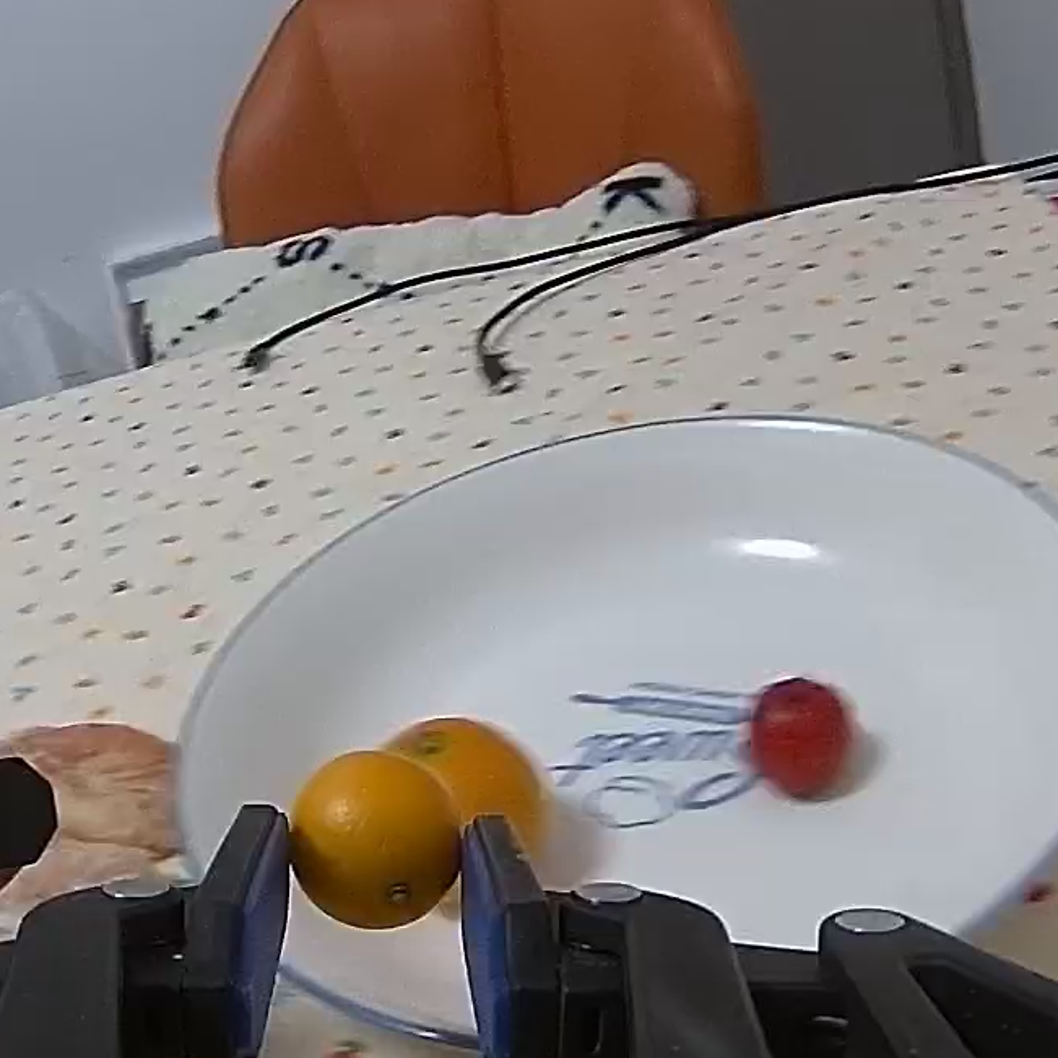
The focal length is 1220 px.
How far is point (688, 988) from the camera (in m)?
0.081
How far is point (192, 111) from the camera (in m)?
1.749
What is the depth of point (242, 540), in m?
0.435
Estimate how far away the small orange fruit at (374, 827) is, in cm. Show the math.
True span ≈ 2.1 cm
Edge pixels: (374, 751), (374, 928)
Apparent span = 928 - 751 = 177 px
Depth = focal length × true span / apparent span = 1220 × 2.1 / 177 = 14.5 cm
